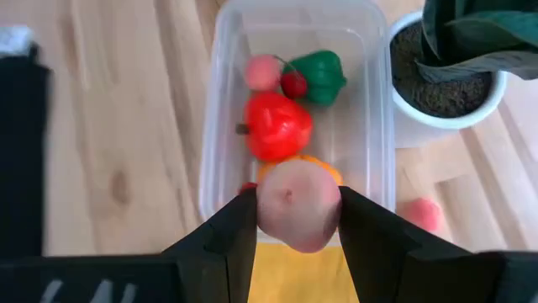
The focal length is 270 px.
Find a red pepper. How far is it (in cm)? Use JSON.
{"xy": [276, 125], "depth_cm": 21.2}
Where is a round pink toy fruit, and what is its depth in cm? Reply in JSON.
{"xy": [298, 204], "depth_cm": 9.4}
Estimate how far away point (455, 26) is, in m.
0.136
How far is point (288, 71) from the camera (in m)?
0.228
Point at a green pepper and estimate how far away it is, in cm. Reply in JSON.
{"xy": [324, 74], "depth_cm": 23.1}
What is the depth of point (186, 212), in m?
0.253
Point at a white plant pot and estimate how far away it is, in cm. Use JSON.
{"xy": [445, 114], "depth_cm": 19.5}
